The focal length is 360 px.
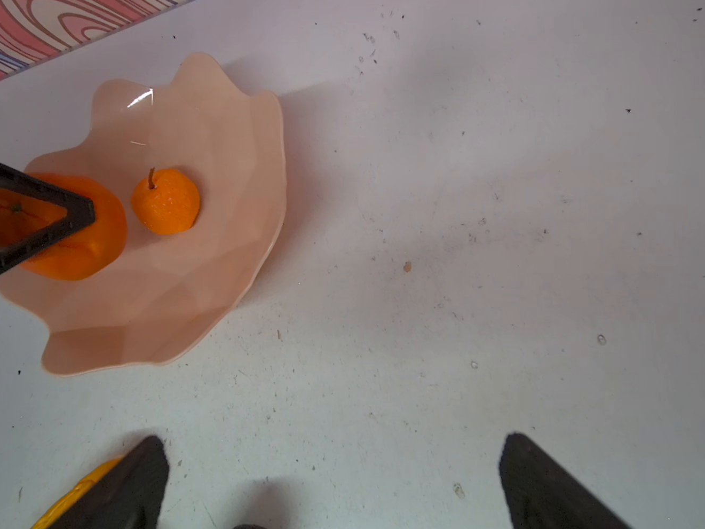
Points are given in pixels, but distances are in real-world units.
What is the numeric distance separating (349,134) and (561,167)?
0.564ft

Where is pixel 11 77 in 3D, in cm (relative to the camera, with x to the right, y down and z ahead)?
(-48.1, -24.7, 46.8)

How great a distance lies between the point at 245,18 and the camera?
15.83 inches

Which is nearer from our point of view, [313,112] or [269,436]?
[269,436]

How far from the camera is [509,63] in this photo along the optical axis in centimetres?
31.3

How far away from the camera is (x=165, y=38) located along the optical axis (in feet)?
1.387

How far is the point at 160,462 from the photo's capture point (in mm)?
92

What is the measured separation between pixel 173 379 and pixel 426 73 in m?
0.332

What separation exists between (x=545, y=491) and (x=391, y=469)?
6.98 inches

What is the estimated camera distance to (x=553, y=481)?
0.079 metres

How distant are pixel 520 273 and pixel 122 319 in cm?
30.8

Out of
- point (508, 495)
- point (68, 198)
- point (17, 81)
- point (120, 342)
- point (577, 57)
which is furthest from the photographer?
point (17, 81)

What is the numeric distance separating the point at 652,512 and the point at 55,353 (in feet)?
1.246

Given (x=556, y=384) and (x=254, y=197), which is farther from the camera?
(x=254, y=197)

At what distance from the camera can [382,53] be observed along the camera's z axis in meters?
0.345

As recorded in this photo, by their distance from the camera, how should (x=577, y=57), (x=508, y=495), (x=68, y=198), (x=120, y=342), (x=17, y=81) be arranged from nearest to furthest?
(x=508, y=495)
(x=68, y=198)
(x=120, y=342)
(x=577, y=57)
(x=17, y=81)

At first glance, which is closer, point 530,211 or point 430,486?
point 430,486

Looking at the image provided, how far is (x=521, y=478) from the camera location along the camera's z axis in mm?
92

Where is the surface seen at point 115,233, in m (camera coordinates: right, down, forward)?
(-0.184, -0.023, 0.266)

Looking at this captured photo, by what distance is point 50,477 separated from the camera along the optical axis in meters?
0.285

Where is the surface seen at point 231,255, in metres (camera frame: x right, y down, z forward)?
(-0.101, -0.007, 0.294)

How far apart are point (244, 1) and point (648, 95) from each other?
41.5 centimetres

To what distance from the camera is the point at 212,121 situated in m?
0.319
